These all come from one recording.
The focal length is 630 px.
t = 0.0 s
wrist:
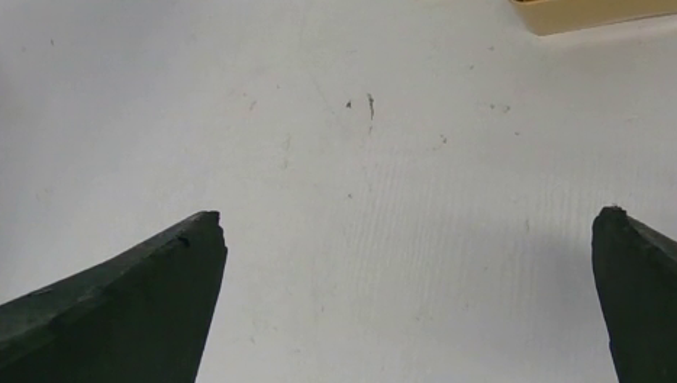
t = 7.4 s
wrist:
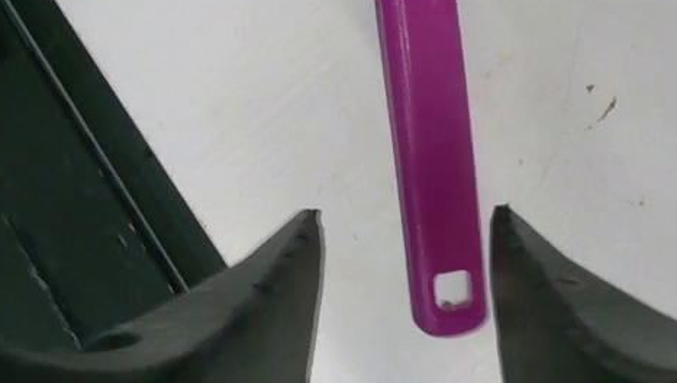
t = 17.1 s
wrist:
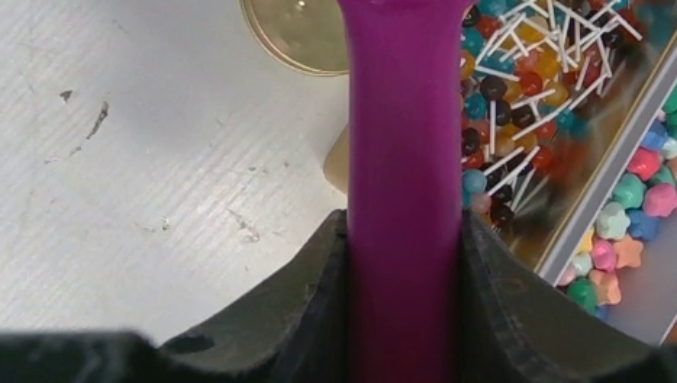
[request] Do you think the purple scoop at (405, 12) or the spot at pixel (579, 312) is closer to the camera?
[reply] spot at pixel (579, 312)
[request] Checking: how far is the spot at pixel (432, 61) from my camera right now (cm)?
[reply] 11.8
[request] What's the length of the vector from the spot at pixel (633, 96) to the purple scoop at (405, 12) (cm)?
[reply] 25.4
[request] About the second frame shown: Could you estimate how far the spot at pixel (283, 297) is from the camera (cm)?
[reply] 10.5
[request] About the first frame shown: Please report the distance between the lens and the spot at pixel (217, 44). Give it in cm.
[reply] 47.1
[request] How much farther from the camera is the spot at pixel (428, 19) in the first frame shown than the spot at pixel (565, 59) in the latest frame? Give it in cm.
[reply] 6.4
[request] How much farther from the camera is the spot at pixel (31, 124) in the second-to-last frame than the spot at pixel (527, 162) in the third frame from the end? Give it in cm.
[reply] 5.7
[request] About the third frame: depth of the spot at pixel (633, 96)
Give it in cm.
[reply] 32.3
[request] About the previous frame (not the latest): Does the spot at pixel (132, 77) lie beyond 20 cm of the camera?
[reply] Yes
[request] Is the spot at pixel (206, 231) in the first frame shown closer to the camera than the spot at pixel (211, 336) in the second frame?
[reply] No
